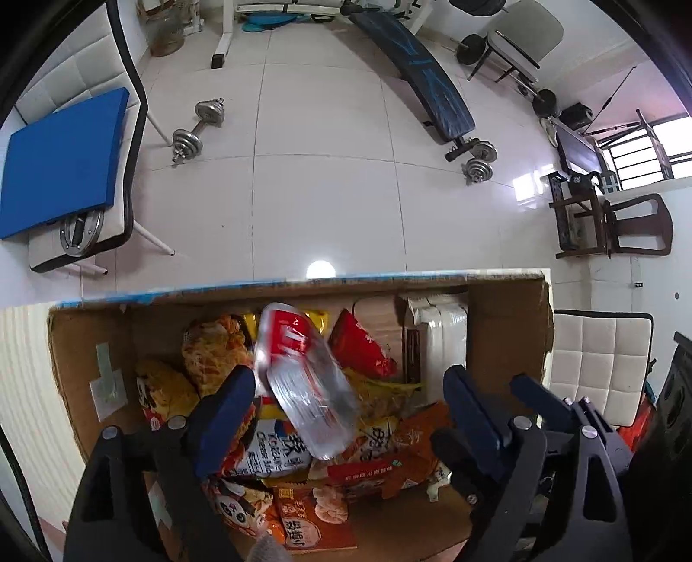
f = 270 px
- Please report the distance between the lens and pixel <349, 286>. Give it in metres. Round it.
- 0.13 metres.
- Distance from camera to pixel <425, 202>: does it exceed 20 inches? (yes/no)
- Yes.
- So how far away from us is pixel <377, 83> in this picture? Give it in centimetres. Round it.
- 103 centimetres.
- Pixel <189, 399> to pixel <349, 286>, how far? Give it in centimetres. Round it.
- 13 centimetres.
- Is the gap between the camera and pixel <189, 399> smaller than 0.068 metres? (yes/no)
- No.
